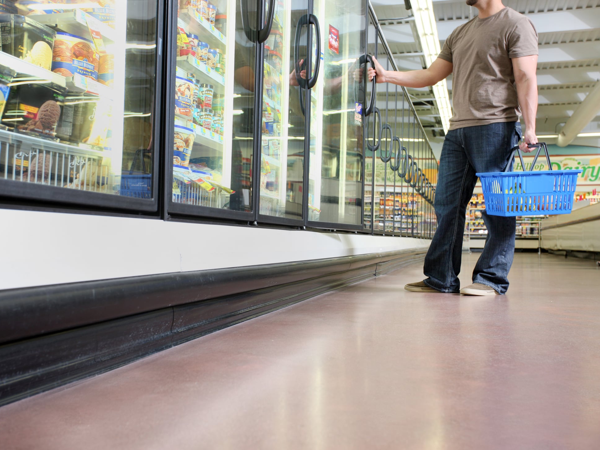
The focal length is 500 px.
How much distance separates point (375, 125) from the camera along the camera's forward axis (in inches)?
159

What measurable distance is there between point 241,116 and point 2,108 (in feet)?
3.57

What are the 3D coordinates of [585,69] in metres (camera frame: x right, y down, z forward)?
(6.70, -3.65, 11.66)

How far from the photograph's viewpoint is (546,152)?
2.27m

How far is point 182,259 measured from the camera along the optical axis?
4.51ft

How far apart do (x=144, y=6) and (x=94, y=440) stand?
1145 millimetres

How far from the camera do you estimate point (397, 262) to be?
20.0 feet

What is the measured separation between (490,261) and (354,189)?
1.41 m

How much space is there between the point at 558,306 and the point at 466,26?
162 centimetres

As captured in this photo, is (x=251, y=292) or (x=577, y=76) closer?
(x=251, y=292)

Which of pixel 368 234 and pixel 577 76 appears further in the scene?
pixel 577 76

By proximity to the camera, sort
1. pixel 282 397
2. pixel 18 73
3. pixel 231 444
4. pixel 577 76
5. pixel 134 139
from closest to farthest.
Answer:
pixel 231 444
pixel 282 397
pixel 18 73
pixel 134 139
pixel 577 76

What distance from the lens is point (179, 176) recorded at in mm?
1695

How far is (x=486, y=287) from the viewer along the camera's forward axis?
270 centimetres

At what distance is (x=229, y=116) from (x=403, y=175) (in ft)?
15.3

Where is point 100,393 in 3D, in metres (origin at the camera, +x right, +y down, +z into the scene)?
(-0.37, 0.32, 0.93)

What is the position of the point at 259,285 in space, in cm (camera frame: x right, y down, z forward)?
(-15, 22, 182)

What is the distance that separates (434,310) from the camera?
208 cm

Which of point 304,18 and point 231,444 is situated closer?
point 231,444

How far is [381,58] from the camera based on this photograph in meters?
5.68

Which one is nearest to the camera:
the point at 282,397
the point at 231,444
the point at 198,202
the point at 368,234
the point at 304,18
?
the point at 231,444

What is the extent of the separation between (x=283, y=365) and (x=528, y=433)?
0.55 m

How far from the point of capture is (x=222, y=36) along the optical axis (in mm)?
2032
